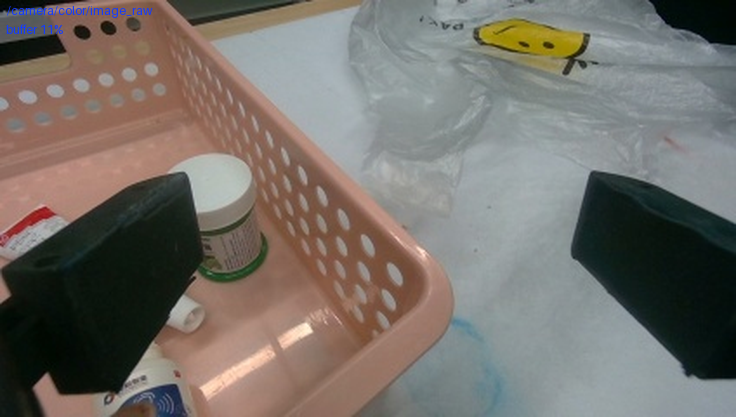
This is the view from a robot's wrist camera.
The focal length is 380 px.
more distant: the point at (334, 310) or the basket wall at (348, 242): the point at (334, 310)
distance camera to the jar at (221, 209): 16.2cm
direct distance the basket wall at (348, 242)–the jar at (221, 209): 5.9cm
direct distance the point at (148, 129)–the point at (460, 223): 23.8cm
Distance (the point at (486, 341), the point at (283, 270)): 11.0cm
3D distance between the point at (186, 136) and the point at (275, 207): 12.4cm
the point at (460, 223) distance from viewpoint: 23.7cm
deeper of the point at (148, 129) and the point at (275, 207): the point at (148, 129)
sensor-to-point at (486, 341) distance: 18.4cm
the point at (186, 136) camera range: 28.0cm
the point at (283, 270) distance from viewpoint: 20.4cm
